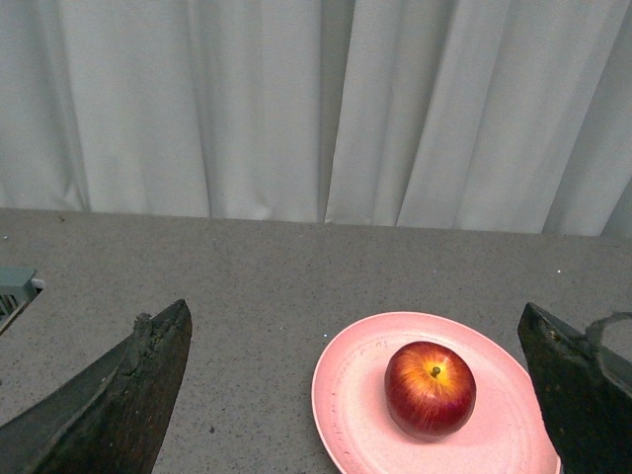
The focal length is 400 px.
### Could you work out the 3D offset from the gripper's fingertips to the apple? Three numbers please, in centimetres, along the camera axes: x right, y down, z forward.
(8.7, 10.5, 23.2)

